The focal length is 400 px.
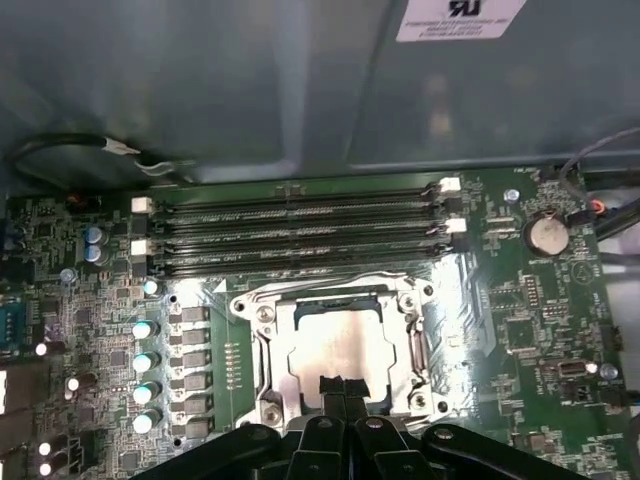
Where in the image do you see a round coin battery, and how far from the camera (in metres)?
(547, 235), 0.204 metres

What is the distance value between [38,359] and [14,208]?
0.253 ft

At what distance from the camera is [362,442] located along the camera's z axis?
0.104m

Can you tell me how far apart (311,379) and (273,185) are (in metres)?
0.098

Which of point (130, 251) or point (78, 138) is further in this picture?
point (130, 251)

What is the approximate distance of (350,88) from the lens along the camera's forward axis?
0.432 feet

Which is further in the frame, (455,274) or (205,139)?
(455,274)

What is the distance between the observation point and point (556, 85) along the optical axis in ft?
0.458

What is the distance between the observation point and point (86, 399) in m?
0.184

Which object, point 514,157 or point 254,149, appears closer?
point 254,149

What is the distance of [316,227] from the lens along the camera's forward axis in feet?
0.665

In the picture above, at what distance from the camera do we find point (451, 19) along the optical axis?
102mm

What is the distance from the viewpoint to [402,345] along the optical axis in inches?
7.48

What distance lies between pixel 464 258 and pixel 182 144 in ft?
0.484

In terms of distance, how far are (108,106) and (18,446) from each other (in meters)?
0.154

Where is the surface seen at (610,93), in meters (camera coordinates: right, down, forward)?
(0.110, -0.057, 0.148)

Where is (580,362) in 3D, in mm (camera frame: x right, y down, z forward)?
(128, 58, 192)

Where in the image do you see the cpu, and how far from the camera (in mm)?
(335, 345), 187 mm

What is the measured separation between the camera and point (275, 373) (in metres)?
0.186
